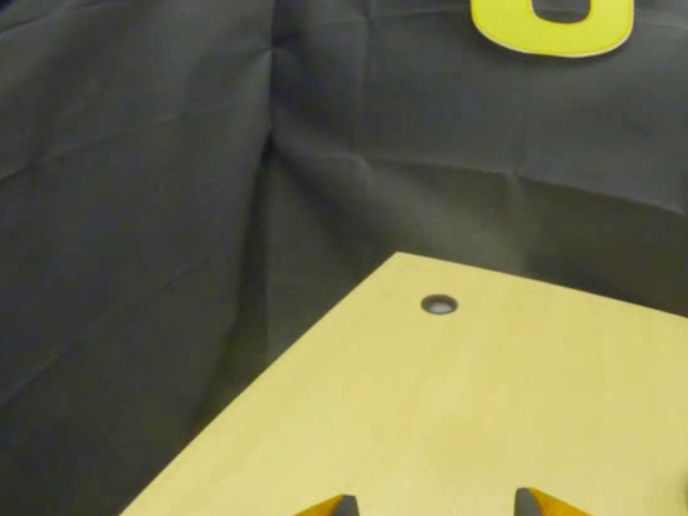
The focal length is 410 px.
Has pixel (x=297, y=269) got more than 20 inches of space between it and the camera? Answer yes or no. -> Yes
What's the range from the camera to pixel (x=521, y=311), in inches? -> 23.3
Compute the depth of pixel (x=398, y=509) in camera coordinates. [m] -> 0.294
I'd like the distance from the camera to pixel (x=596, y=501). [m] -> 0.259
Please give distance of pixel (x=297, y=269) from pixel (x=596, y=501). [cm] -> 88.7
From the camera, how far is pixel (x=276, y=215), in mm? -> 1029
